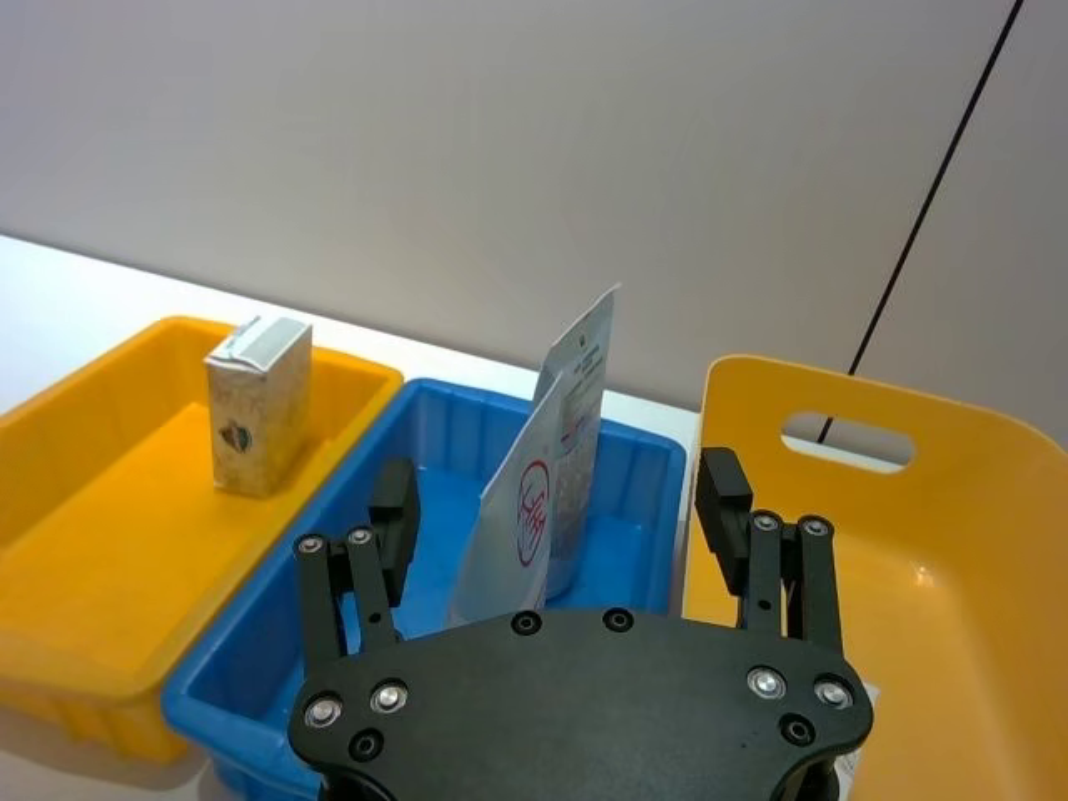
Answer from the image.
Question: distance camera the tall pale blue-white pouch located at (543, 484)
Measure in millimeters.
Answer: 232 millimeters

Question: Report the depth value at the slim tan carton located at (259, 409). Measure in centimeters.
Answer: 33.7 centimeters

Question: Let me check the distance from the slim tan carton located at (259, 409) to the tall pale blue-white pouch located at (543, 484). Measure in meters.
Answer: 0.181 meters

